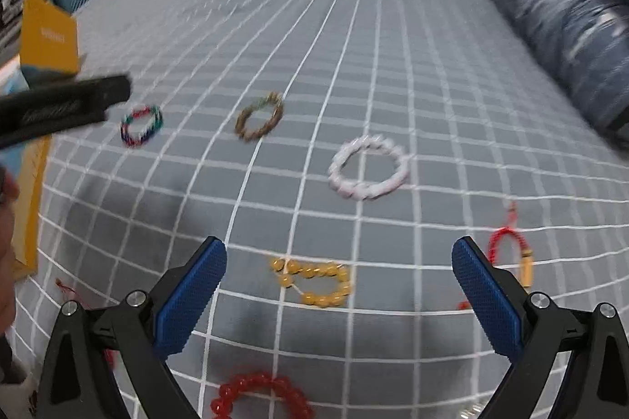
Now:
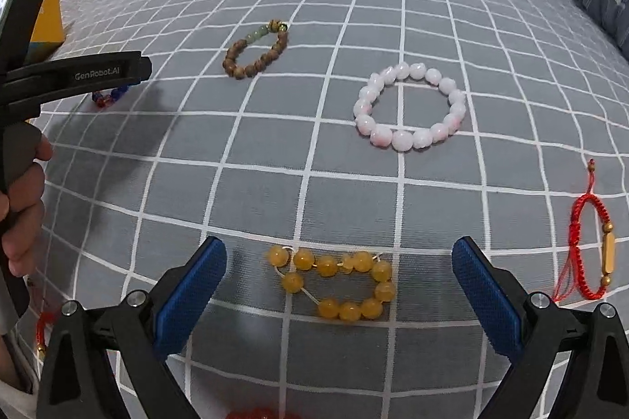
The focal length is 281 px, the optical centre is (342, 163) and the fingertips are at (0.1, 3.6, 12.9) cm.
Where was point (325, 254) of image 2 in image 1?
[307, 263]
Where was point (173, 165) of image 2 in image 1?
[200, 200]
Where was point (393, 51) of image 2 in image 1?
[360, 124]
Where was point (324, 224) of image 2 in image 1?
[307, 244]
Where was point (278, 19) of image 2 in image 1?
[276, 91]
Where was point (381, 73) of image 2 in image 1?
[350, 143]
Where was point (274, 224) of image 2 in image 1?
[274, 243]
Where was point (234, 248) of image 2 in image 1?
[246, 258]
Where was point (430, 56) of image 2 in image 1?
[388, 127]
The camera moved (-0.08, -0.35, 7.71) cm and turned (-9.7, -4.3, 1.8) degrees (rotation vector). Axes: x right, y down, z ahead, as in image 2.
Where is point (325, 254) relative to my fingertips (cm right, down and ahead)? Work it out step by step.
In image 1: (307, 263)
Lens distortion: too large to triangulate
Depth by eye ≈ 12.9 cm
Right of the camera ≈ -0.8 cm
Down from the camera ≈ 4.4 cm
Offset = (right, down, depth) − fingertips = (-0.8, 4.4, 12.9) − (0.1, 3.6, 12.9) = (-0.9, 0.8, 0.0) cm
If I closed now, would that point be between the fingertips? yes
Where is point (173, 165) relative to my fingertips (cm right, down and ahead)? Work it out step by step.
In image 1: (200, 200)
Lens distortion: too large to triangulate
Depth by eye ≈ 15.0 cm
Right of the camera ≈ -10.4 cm
Down from the camera ≈ 0.1 cm
Offset = (right, down, depth) − fingertips = (-10.4, 0.1, 15.0) − (0.1, 3.6, 12.9) = (-10.5, -3.5, 2.1) cm
If I closed now, would that point be between the fingertips? no
